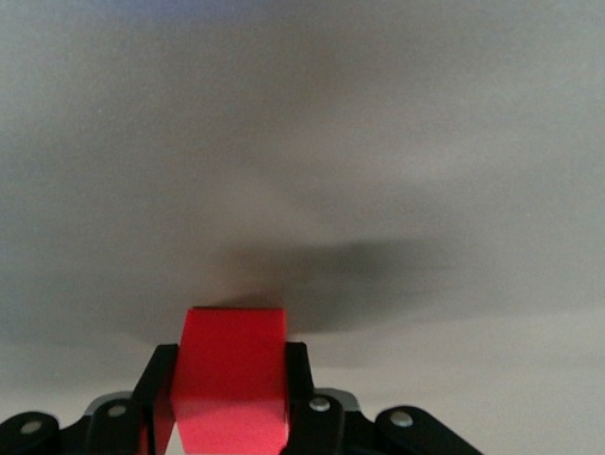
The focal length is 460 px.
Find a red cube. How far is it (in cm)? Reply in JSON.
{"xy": [230, 381], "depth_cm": 13.8}
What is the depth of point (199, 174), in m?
0.13
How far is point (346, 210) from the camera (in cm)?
13.8
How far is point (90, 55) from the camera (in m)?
0.12
